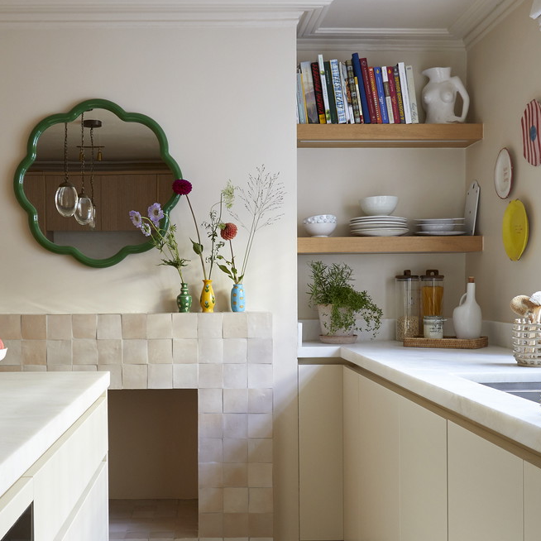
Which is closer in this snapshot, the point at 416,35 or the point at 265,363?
the point at 265,363

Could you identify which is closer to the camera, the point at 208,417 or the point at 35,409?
the point at 35,409

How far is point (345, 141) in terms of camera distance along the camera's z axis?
11.5 feet

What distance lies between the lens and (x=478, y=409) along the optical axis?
1573 millimetres

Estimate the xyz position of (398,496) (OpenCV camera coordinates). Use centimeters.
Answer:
(39, 68, 223)

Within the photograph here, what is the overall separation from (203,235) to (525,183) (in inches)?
52.9

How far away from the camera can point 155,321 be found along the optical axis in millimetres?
3077

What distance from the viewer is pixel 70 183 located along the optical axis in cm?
318

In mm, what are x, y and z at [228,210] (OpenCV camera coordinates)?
(-183, -256, 3235)

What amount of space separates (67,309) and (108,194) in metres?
0.53

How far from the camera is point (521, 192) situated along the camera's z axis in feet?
10.5

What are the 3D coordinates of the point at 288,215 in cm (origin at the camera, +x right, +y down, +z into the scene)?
(7, -23, 326)

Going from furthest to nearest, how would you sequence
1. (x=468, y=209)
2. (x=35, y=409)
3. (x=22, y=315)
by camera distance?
(x=468, y=209) > (x=22, y=315) > (x=35, y=409)

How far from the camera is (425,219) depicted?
3.67 meters

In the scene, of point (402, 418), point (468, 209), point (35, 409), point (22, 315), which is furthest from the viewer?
point (468, 209)

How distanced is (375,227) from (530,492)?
7.46ft

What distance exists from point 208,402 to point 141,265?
2.15 feet

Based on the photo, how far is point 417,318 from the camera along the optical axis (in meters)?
3.55

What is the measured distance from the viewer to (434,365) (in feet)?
8.10

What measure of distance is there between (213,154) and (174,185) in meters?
0.25

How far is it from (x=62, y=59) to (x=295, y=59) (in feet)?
3.28

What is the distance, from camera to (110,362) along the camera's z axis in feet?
10.0
